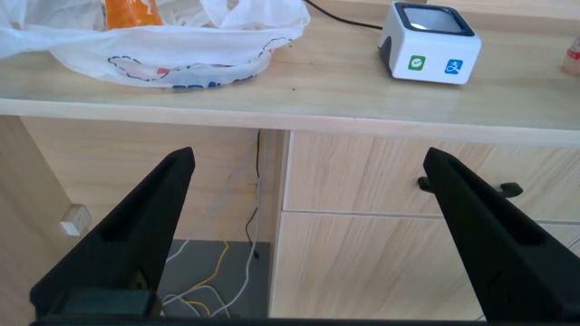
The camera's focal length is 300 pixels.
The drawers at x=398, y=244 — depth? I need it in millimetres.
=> 442
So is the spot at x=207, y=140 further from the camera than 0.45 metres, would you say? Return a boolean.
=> true
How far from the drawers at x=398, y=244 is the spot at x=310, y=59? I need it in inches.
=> 11.8
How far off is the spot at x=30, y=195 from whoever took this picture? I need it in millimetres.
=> 862
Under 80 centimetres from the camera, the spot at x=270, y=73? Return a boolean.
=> true
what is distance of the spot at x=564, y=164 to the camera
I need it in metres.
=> 0.347
